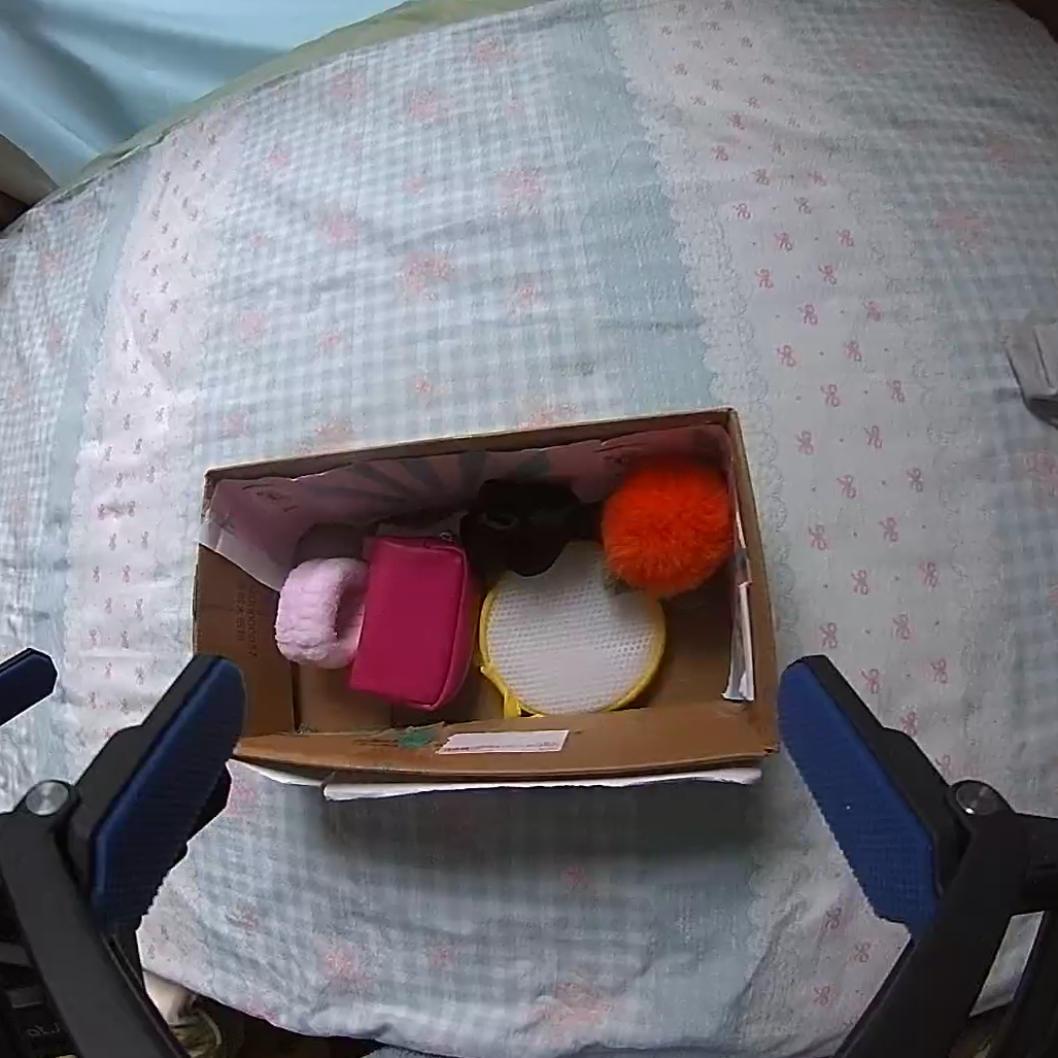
Comparing the cardboard box at (708, 706) and the pink fluffy scrunchie, the physically smaller object is the pink fluffy scrunchie.
If the robot picked up the orange pompom, it would carry it to the grey cloth at (1046, 371) by moving it to the right in the frame.
Compared with the pink fluffy scrunchie, the cardboard box at (708, 706) sits to the right in the photo.
the on-screen vertical direction for getting the cardboard box at (708, 706) to the grey cloth at (1046, 371) is up
